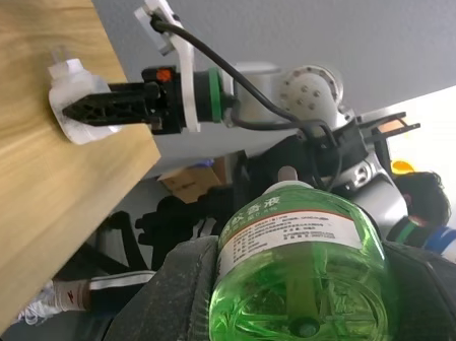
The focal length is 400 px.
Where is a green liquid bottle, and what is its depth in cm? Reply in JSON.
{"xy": [303, 310], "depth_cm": 8.7}
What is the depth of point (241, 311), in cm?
8.8
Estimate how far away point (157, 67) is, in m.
0.355
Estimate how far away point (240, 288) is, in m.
0.084
